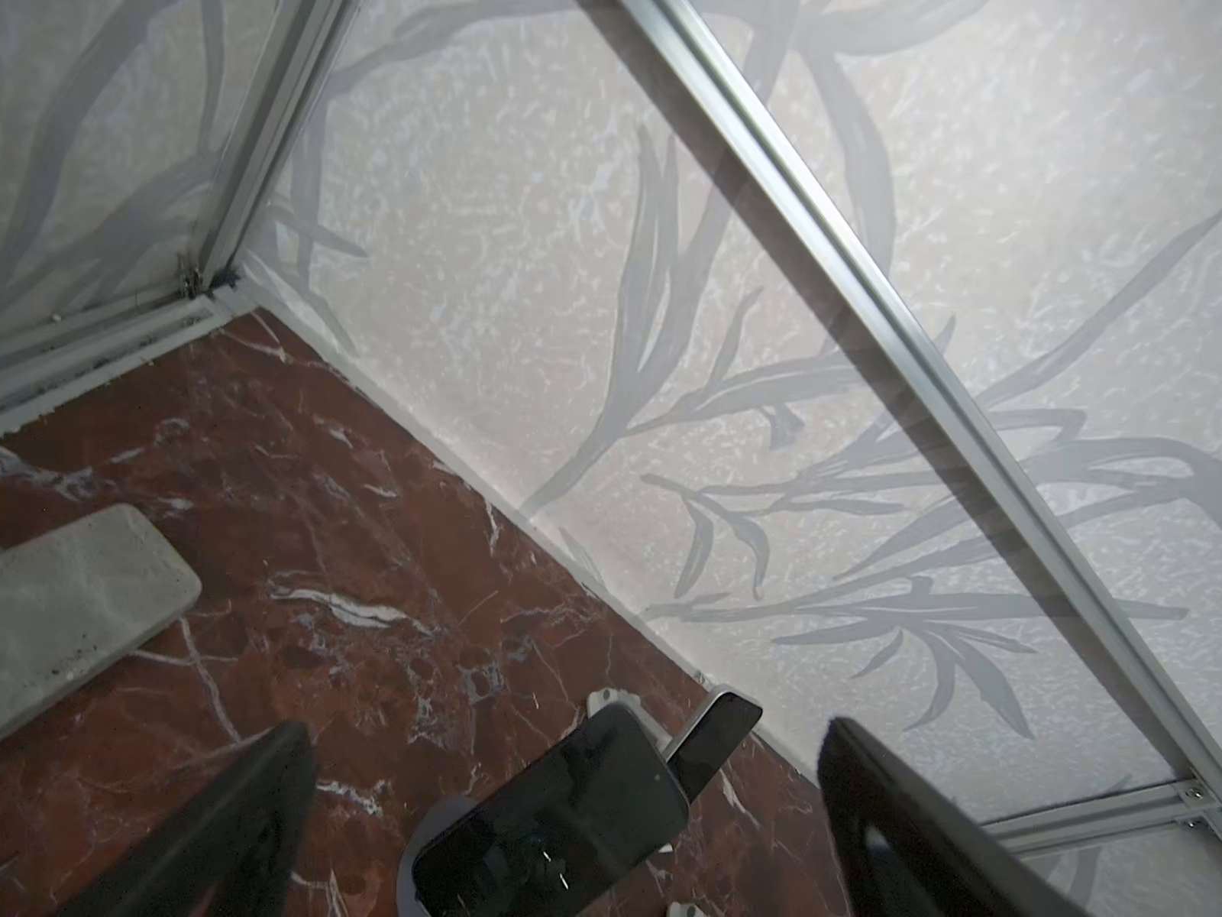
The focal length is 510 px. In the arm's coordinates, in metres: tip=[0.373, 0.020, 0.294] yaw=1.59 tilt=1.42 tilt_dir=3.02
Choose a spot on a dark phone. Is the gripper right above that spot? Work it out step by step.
Dark phone: at (591, 807)
Where the gripper would land: below the image
Gap right in the image ≈ 0.158 m
Gap up in the image ≈ 0.066 m
Image right, in the arm's axes = (cos(yaw), sin(yaw)) = (cos(1.59), sin(1.59)) = (-0.019, 1.000)
Image up, in the arm's axes = (-sin(yaw), cos(yaw)) = (-1.000, -0.019)
Move = gap right × image right + gap up × image up = 0.158 × (-0.019, 1.000) + 0.066 × (-1.000, -0.019) = (-0.069, 0.157) m
Goal = tip + move = (0.373, 0.020) + (-0.069, 0.157) = (0.304, 0.177) m
Length of the move = √((-0.069)² + 0.157²) = 0.171 m
Lined up (within 0.02 m)? 0.171 ≥ 0.02, so no
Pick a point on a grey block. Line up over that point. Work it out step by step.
Grey block: at (122, 587)
Where the gripper would land: below the image
Gap right in the image ≈ -0.089 m
Gap up in the image ≈ 0.131 m
Image right, in the arm's axes = (cos(yaw), sin(yaw)) = (cos(1.59), sin(1.59)) = (-0.019, 1.000)
Image up, in the arm's axes = (-sin(yaw), cos(yaw)) = (-1.000, -0.019)
Move = gap right × image right + gap up × image up = -0.089 × (-0.019, 1.000) + 0.131 × (-1.000, -0.019) = (-0.129, -0.091) m
Goal = tip + move = (0.373, 0.020) + (-0.129, -0.091) = (0.244, -0.071) m
Length of the move = √((-0.129)² + (-0.091)²) = 0.158 m
Lined up already (within 0.02 m)? 0.158 ≥ 0.02, so no
